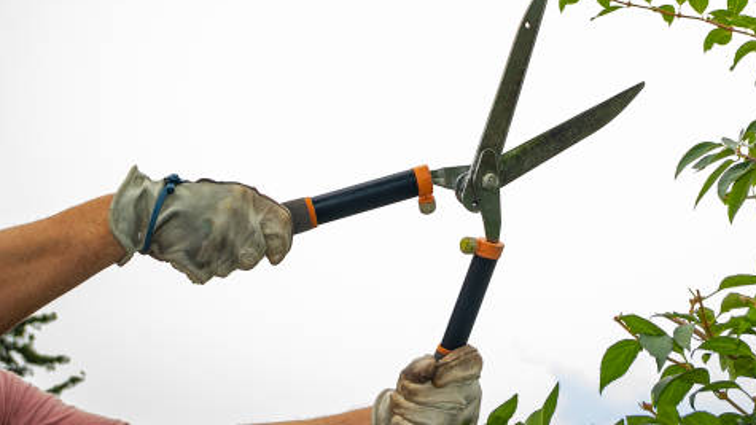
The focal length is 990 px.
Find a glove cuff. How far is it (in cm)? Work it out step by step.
Position in the image: (132, 210)
Edges: (121, 265), (140, 172)
Size in pixels = sqrt((140 - 121)^2 + (265 - 172)^2) = 95 px
Physical size ≈ 9.2 cm
Distance from the camera = focal length * physical size / size in pixels = 990 * 9.2 / 95 = 95.9 cm
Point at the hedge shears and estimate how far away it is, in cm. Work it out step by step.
Position in the image: (475, 174)
Edges: (303, 231), (637, 85)
Size in pixels = sqrt((637 - 303)^2 + (231 - 85)^2) = 365 px
Physical size ≈ 39.3 cm
Distance from the camera = focal length * physical size / size in pixels = 990 * 39.3 / 365 = 106.6 cm
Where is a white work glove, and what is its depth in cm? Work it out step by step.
Position in the image: (201, 225)
Edges: (110, 212), (292, 237)
Size in pixels = sqrt((292 - 110)^2 + (237 - 212)^2) = 184 px
Physical size ≈ 18.6 cm
Distance from the camera = focal length * physical size / size in pixels = 990 * 18.6 / 184 = 100.1 cm
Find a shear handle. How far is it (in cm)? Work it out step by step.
Position in the image: (362, 198)
Edges: (292, 215), (430, 182)
Size in pixels = sqrt((430 - 292)^2 + (215 - 182)^2) = 142 px
Physical size ≈ 15.2 cm
Distance from the camera = focal length * physical size / size in pixels = 990 * 15.2 / 142 = 106.0 cm
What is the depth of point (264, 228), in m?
1.027
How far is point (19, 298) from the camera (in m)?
0.897
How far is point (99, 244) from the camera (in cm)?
93.7
